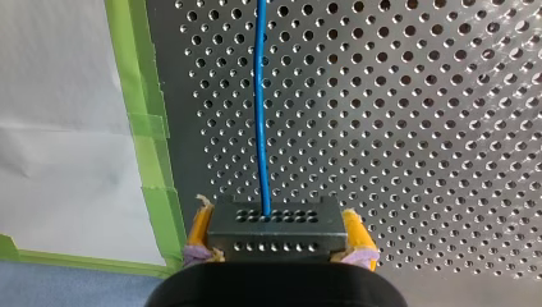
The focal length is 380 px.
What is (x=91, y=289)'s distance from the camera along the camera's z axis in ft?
1.926

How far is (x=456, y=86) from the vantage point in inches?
12.09

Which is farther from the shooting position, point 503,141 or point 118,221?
point 118,221

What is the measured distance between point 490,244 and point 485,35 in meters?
0.202

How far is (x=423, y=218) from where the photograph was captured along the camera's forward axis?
377 millimetres

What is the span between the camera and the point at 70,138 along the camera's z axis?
0.422m

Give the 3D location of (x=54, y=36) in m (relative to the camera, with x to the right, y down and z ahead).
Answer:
(-0.206, -0.121, 0.364)

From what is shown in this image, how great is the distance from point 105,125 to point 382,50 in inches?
11.17

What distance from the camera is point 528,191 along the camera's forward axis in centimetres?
33.8

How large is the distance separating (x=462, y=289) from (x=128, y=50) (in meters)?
0.413

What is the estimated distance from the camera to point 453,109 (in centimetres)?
31.7

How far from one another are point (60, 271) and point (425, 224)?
517 mm

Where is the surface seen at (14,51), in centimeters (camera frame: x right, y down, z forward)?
(-25.7, -11.2, 38.4)

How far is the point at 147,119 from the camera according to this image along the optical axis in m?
0.386

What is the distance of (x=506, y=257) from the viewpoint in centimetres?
37.7

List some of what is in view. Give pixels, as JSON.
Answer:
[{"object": "cable", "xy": [261, 101]}, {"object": "dark connector block", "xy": [275, 236]}]

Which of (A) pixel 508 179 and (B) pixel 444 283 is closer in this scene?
(A) pixel 508 179

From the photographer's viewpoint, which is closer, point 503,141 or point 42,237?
point 503,141
